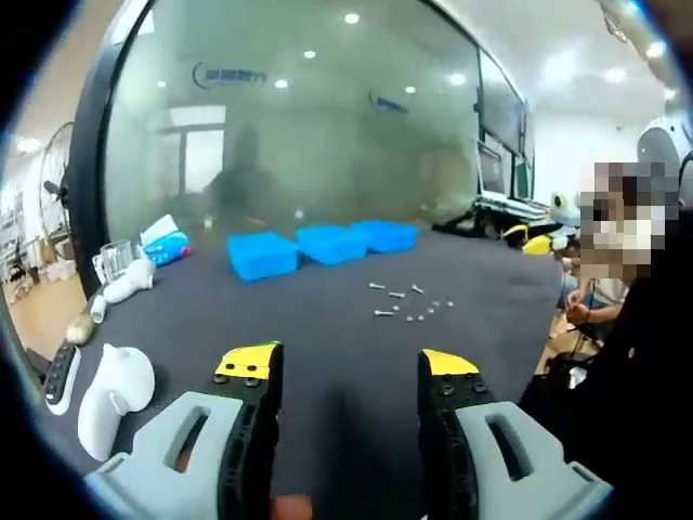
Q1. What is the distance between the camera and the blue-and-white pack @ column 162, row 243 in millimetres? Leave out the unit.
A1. 428

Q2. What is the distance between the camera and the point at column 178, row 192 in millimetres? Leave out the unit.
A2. 486

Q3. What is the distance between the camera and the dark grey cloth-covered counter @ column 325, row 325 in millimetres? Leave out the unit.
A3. 317

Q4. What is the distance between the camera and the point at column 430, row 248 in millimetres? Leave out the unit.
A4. 709

